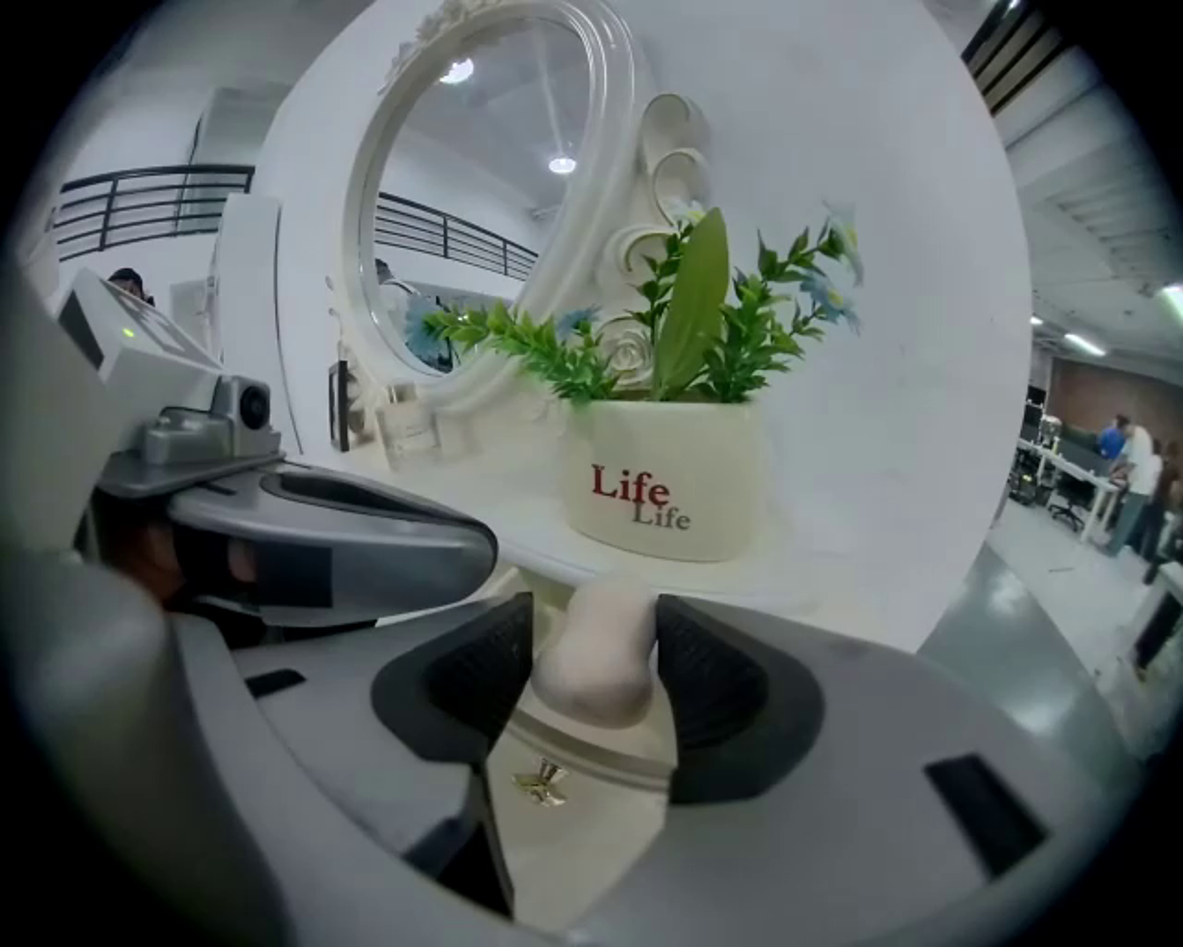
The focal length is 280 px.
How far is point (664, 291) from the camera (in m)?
0.133
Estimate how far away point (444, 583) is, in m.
0.080
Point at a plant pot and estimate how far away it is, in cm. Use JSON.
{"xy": [658, 478], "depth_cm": 12.2}
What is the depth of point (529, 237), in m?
4.906
